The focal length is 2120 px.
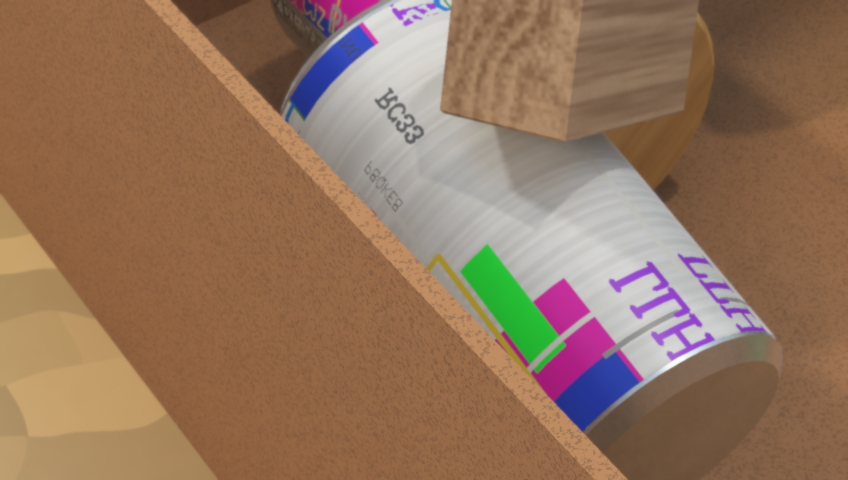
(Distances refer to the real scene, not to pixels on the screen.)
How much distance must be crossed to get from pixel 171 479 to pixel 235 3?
19.4 cm

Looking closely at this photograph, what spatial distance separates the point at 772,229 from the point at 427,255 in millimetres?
158

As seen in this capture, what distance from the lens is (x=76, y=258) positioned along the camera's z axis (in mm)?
581

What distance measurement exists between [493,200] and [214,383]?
8.9 cm

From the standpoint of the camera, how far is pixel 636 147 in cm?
58.1

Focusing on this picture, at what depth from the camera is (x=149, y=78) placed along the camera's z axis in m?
0.439

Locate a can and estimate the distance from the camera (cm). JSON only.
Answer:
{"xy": [543, 249], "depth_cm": 45.8}

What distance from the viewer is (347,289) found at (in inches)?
15.22

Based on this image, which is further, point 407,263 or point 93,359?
point 93,359

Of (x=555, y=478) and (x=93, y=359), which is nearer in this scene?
(x=555, y=478)

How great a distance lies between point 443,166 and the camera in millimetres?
472

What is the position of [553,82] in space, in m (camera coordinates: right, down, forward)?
(0.027, -0.033, 0.445)

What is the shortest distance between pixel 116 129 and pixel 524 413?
0.580 ft

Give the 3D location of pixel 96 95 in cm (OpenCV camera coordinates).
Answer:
(-7.5, -3.3, 48.4)

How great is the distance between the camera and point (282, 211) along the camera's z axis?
40.0 cm

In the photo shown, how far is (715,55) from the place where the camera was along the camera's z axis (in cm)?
65.1

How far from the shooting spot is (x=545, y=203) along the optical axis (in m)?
0.463

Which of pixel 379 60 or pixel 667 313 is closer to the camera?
pixel 667 313
